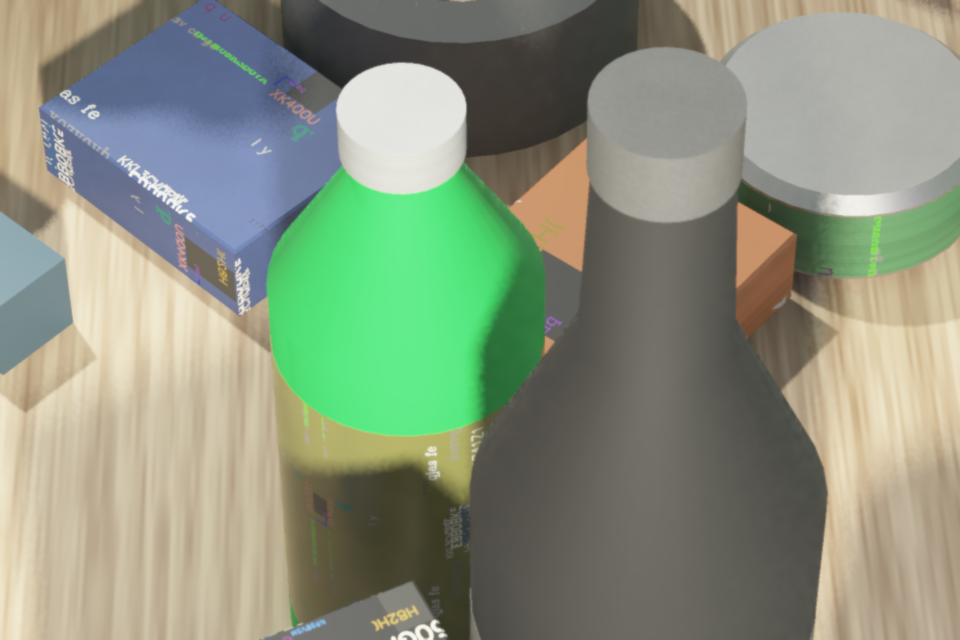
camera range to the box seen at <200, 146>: 41.1 inches.
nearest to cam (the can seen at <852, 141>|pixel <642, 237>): Pixel <642, 237>.
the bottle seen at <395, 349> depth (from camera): 33.1 inches.
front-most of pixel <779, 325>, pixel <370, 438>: Pixel <370, 438>.
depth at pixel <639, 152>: 25.9 inches.
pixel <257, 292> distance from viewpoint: 40.8 inches.
